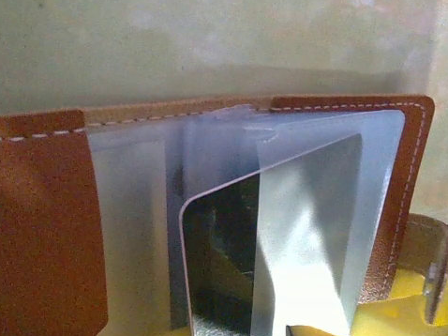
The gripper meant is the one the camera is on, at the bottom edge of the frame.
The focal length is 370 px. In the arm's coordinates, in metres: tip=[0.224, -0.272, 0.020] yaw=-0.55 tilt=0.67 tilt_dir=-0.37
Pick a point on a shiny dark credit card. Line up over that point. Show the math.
Shiny dark credit card: at (224, 263)
Going straight down, the gripper lands at: (246, 320)
Gap right in the image: about -0.009 m
Gap up in the image: about 0.023 m
Image right, in the arm's axes = (cos(yaw), sin(yaw)) = (cos(-0.55), sin(-0.55)) = (0.853, -0.523)
Image up, in the arm's axes = (-sin(yaw), cos(yaw)) = (0.523, 0.853)
Move = gap right * image right + gap up * image up = -0.009 * (0.853, -0.523) + 0.023 * (0.523, 0.853) = (0.004, 0.024) m
New position = tip + move = (0.224, -0.272) + (0.004, 0.024) = (0.228, -0.248) m
Distance to move = sqrt(0.004^2 + 0.024^2) = 0.024 m
Lined up before moving (within 0.02 m)? 0.024 >= 0.02, so no
